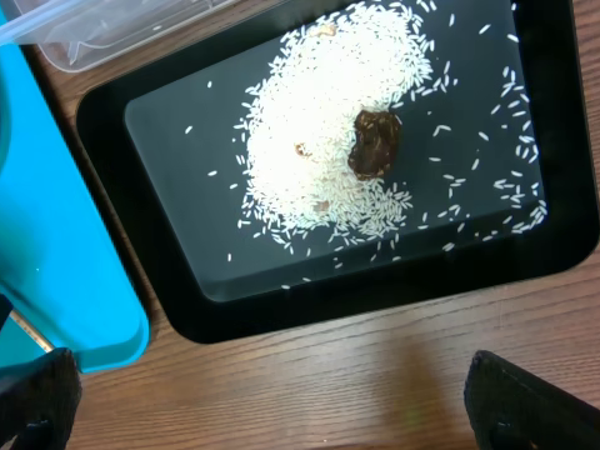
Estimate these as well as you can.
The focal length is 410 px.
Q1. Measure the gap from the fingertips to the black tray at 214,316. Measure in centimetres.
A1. 23.2

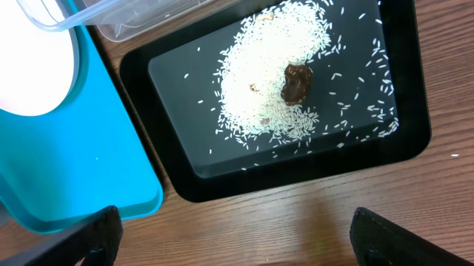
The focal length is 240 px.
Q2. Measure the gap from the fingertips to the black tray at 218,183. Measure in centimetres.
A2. 22.4

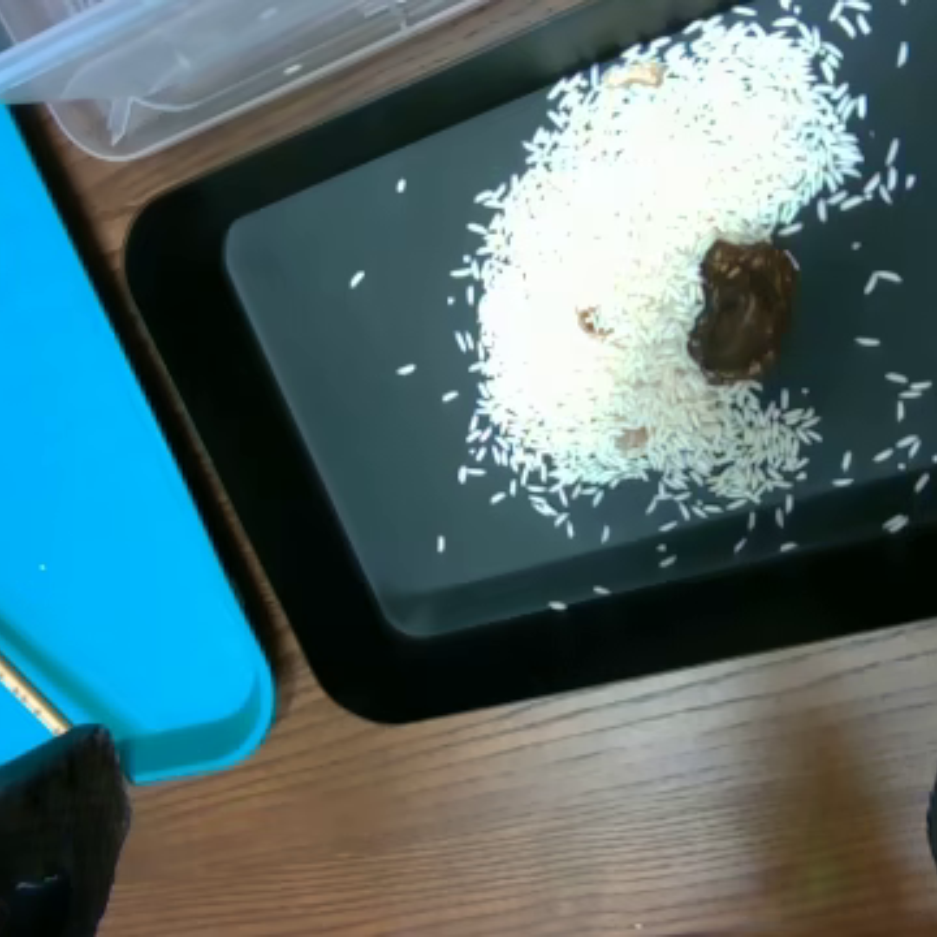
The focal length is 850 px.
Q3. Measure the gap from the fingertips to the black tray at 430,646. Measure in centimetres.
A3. 23.2

